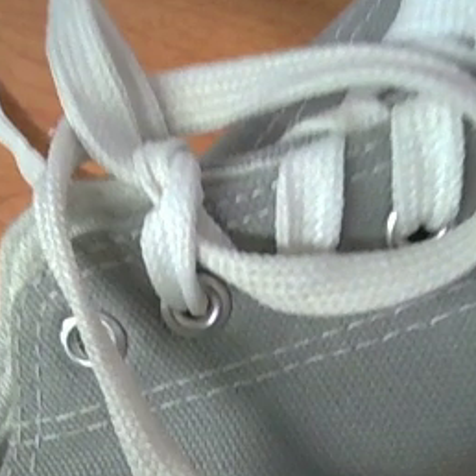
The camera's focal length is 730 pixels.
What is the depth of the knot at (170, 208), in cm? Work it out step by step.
Real size ≈ 2.2 cm
Endpoints: (163, 141), (182, 310)
Apparent size = √((182 − 163)² + (310 − 141)²) = 170 px
Distance from the camera = focal length × real size / apparent size = 730 × 2.2 / 170 = 9.4 cm
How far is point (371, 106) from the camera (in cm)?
9.5
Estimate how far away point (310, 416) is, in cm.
10.0
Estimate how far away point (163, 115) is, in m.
0.096
